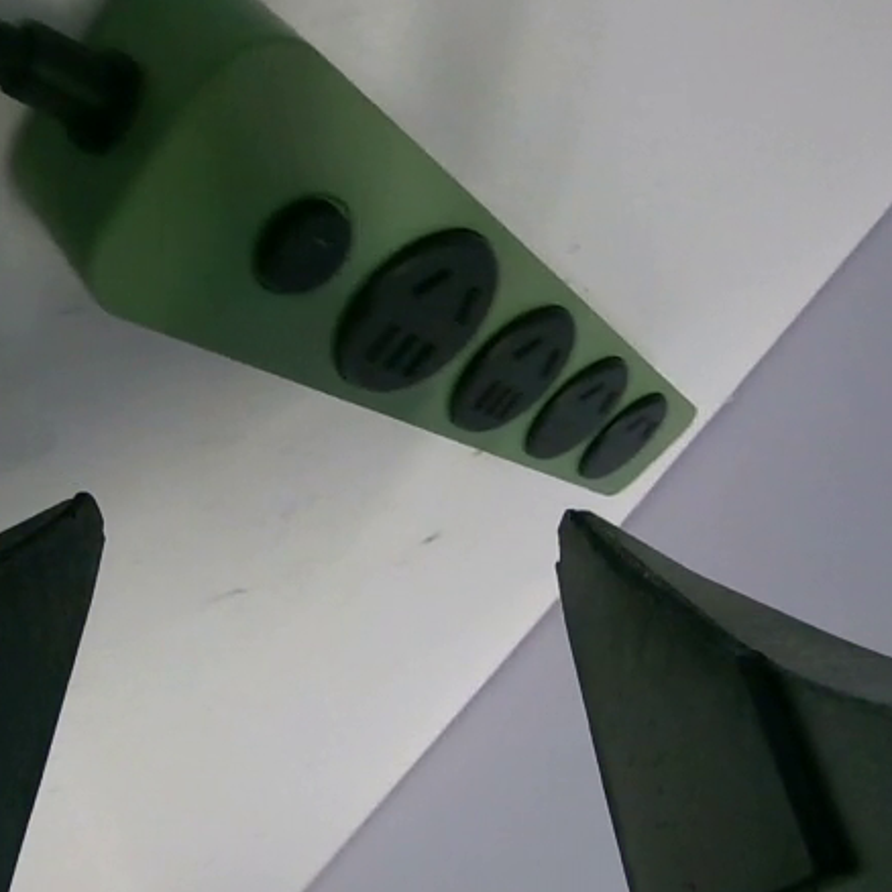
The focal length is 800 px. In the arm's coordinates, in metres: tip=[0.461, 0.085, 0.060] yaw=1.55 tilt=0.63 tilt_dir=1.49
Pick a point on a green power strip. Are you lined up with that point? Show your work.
Green power strip: at (267, 225)
Going straight down, the gripper lands at: (206, 367)
Offset right in the picture ~ 0.004 m
Offset up in the picture ~ 0.054 m
Picture right, in the arm's axes = (cos(yaw), sin(yaw)) = (cos(1.55), sin(1.55)) = (0.021, 1.000)
Picture up, in the arm's axes = (-sin(yaw), cos(yaw)) = (-1.000, 0.021)
Move = offset right * picture right + offset up * picture up = 0.004 * (0.021, 1.000) + 0.054 * (-1.000, 0.021) = (-0.054, 0.005) m
New position = tip + move = (0.461, 0.085) + (-0.054, 0.005) = (0.407, 0.090) m
Distance to move = sqrt((-0.054)**2 + 0.005**2) = 0.054 m
Lined up (within 0.02 m)? 0.054 >= 0.02, so no
